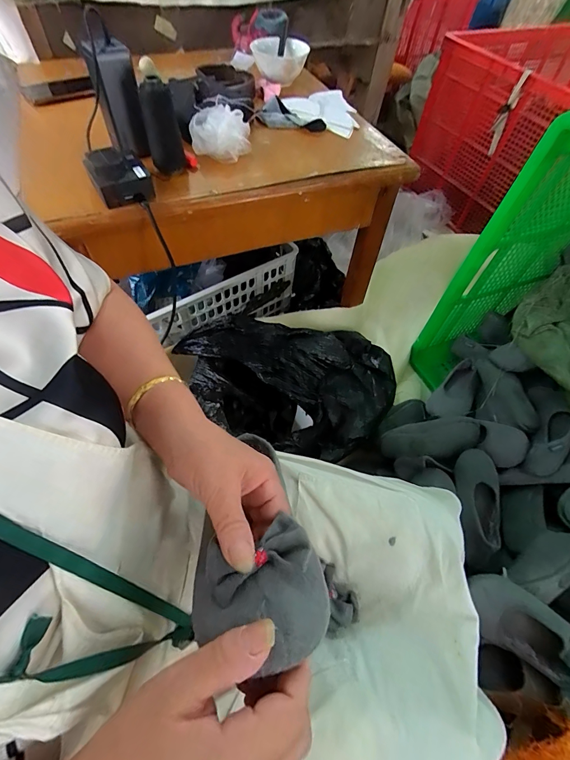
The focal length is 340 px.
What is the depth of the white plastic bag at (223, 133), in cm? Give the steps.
Opposite edges: (189, 133), (250, 133)
Physical size ≈ 9.7 cm
Size in the image = 250 - 189 = 61 px
Distance from the camera = focal length × physical size / size in the image = 340 × 9.7 / 61 = 54.1 cm
